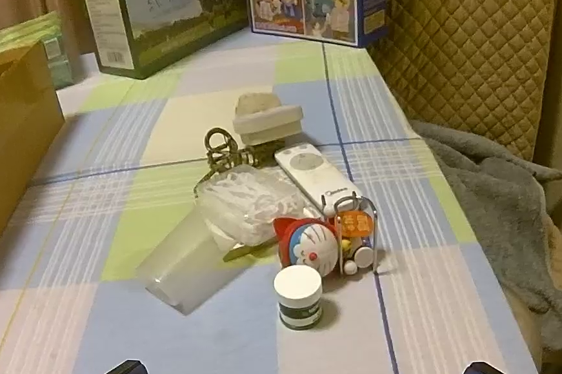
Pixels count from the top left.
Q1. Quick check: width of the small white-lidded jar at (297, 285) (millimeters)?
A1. 28 mm or so.

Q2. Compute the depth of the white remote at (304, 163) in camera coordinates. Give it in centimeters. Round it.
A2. 46 cm from the camera.

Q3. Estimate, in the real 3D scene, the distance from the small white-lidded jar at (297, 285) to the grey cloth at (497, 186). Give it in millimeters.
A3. Around 602 mm, point to point.

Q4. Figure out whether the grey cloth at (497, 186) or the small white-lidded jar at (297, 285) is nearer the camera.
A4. The small white-lidded jar sits closer.

